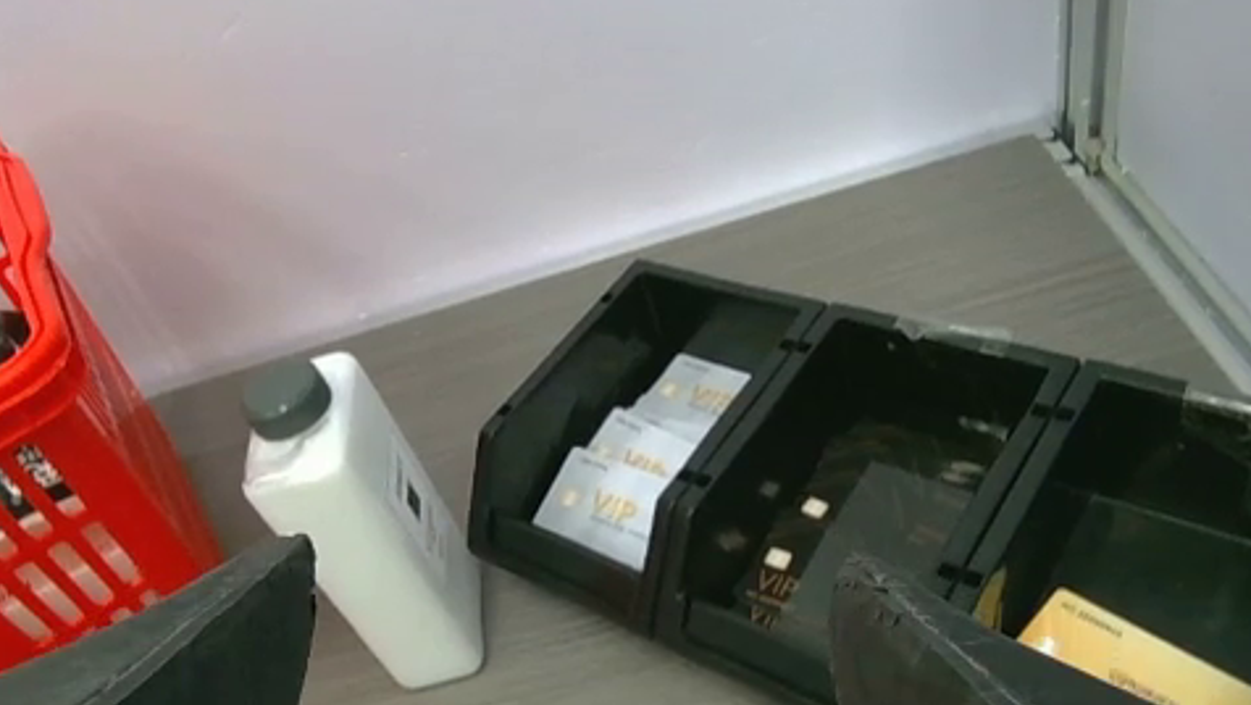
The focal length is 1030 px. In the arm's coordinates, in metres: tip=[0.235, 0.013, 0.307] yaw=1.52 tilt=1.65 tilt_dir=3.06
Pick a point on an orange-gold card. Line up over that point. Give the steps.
Orange-gold card: at (1134, 664)
Where the gripper would land: below the picture
Gap right in the picture: about 0.134 m
Gap up in the picture: about 0.120 m
Picture right, in the arm's axes = (cos(yaw), sin(yaw)) = (cos(1.52), sin(1.52)) = (0.051, 0.999)
Picture up, in the arm's axes = (-sin(yaw), cos(yaw)) = (-0.999, 0.051)
Move = gap right * picture right + gap up * picture up = 0.134 * (0.051, 0.999) + 0.120 * (-0.999, 0.051) = (-0.113, 0.140) m
Goal = tip + move = (0.235, 0.013) + (-0.113, 0.140) = (0.122, 0.153) m
Distance to move = sqrt((-0.113)^2 + 0.140^2) = 0.180 m
Lined up before moving (within 0.02 m)? 0.180 >= 0.02, so no
